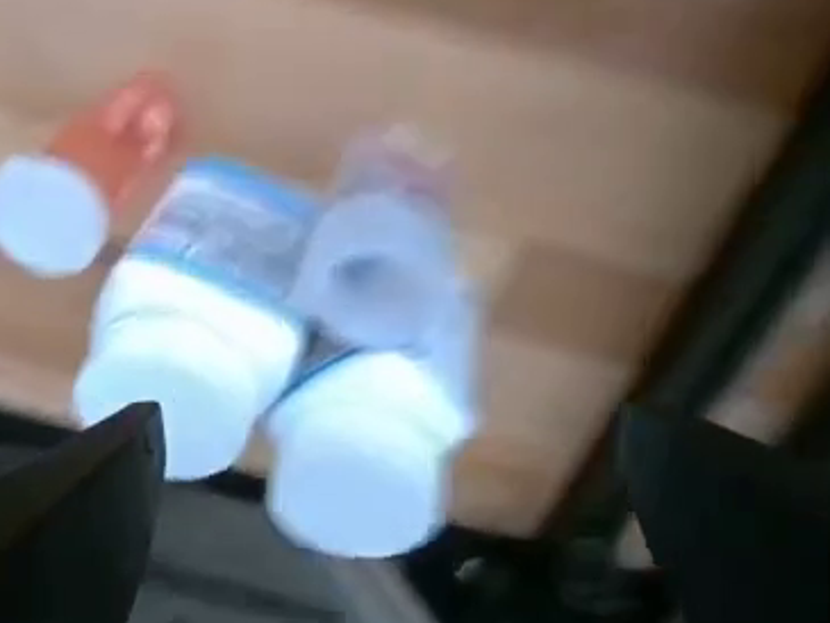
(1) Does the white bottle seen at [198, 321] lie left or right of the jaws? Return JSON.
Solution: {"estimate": "left"}
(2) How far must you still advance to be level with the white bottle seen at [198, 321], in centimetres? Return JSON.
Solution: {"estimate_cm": 6.0}
